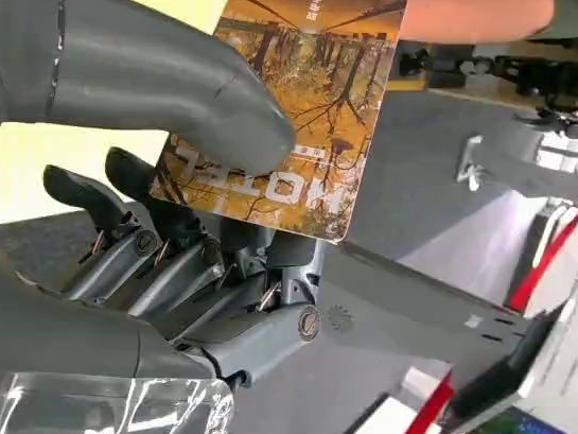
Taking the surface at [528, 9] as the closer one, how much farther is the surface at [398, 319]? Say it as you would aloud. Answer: Sixty-seven centimetres.
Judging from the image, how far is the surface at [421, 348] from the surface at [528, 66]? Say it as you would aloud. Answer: One hundred forty centimetres.
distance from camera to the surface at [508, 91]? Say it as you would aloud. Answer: Two hundred eight centimetres.
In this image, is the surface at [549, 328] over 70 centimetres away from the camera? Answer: Yes.
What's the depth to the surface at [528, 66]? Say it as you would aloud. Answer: One hundred ninety-six centimetres.
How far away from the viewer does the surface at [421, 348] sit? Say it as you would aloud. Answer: One hundred twenty-four centimetres.
